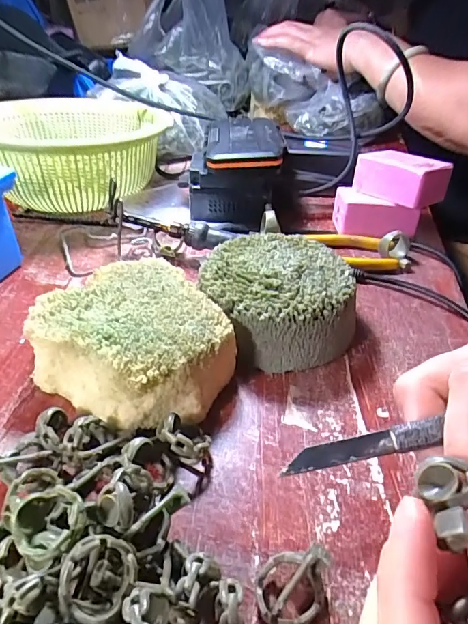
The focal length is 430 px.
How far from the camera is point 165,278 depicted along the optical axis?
27.5 centimetres

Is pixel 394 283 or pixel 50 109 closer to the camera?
pixel 394 283

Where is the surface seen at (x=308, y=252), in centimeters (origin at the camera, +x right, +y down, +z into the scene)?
(5.2, -4.2, 30.2)

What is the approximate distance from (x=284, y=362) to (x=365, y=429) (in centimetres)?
6.0

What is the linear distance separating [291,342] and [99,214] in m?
0.258

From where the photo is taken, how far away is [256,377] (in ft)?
0.871

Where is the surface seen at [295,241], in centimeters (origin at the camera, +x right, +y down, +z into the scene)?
(4.5, -5.1, 31.2)

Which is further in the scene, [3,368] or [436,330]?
[436,330]

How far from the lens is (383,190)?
0.382 metres

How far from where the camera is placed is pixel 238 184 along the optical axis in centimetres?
39.7

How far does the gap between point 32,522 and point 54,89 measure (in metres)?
0.528

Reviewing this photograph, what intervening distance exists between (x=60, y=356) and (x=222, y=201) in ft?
0.762

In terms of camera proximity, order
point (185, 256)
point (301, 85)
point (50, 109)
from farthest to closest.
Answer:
1. point (301, 85)
2. point (50, 109)
3. point (185, 256)

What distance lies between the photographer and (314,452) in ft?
0.484

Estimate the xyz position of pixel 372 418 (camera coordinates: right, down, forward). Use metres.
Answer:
(0.078, 0.060, 0.243)

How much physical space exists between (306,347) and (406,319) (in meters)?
0.096

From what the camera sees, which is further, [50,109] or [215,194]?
[50,109]

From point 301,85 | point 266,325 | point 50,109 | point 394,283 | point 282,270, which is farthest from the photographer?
point 301,85

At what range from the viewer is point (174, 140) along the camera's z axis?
535mm

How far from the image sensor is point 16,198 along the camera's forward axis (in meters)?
0.405

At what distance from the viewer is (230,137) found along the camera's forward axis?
0.414 m

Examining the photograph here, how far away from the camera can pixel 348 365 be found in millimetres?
276

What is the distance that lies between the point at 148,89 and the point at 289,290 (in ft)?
1.361
